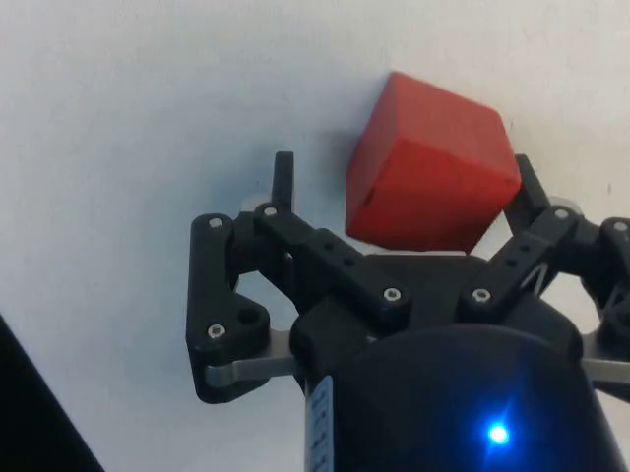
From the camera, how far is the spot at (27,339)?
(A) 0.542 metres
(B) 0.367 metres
(B) 0.367 metres
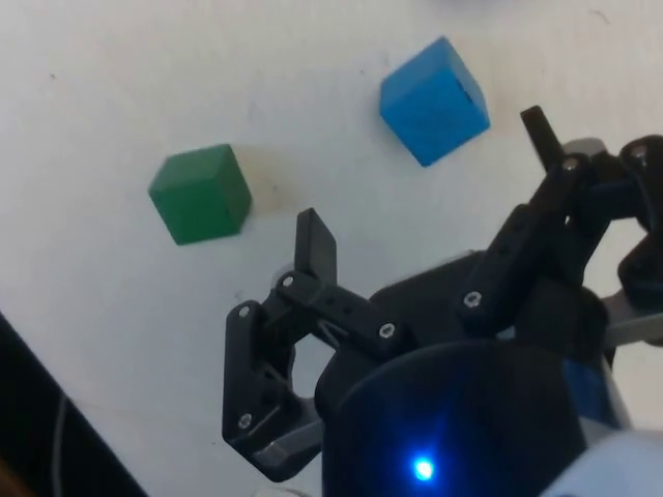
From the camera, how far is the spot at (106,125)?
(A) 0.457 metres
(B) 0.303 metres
(A) 0.457 metres
